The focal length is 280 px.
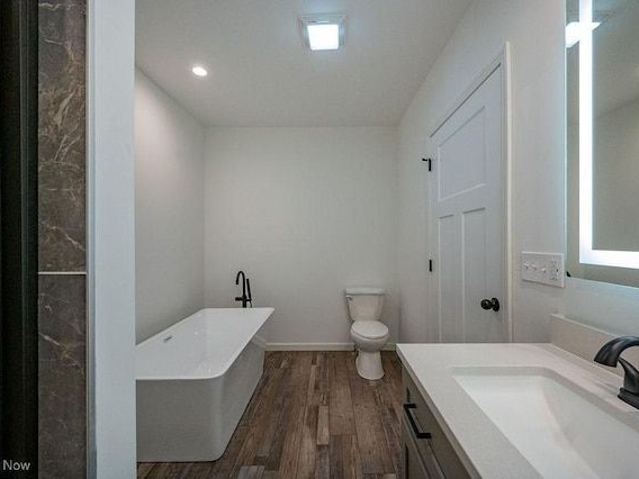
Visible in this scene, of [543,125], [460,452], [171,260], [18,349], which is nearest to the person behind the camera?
[460,452]

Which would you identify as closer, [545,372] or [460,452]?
[460,452]

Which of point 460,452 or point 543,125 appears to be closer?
point 460,452

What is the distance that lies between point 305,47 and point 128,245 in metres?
1.81

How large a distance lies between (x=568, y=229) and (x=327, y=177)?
2590mm

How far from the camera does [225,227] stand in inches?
132

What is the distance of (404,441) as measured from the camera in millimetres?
997

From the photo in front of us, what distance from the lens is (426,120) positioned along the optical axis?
2285 millimetres

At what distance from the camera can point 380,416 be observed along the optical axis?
6.58 feet

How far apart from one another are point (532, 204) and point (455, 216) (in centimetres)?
70

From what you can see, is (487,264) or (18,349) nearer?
(18,349)

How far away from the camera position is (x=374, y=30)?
179cm

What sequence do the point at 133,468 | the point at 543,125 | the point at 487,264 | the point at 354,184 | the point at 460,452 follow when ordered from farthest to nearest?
the point at 354,184 → the point at 487,264 → the point at 543,125 → the point at 133,468 → the point at 460,452

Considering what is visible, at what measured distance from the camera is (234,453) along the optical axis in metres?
1.68

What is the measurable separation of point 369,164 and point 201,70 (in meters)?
1.90

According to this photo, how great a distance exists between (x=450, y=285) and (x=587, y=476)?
1.31 metres

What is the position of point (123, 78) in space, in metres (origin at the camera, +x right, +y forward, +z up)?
(-0.53, 0.78, 0.44)

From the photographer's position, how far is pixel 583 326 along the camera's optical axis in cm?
85

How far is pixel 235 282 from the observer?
331 cm

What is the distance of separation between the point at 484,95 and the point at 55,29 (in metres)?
1.68

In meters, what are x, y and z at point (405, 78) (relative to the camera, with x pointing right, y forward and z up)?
(0.72, 2.31, 1.34)

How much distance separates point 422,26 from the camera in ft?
5.71

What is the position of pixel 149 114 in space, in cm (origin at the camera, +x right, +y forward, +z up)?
(-139, 235, 103)
